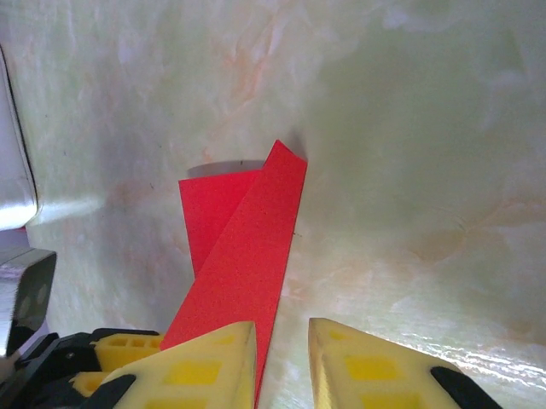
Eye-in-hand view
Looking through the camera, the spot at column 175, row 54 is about 175 mm away.
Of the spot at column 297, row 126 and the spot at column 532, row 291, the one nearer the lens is the spot at column 532, row 291.
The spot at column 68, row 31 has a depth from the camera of 274 mm.
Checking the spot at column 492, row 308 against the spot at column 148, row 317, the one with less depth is the spot at column 492, row 308.
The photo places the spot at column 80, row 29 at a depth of 256 mm.
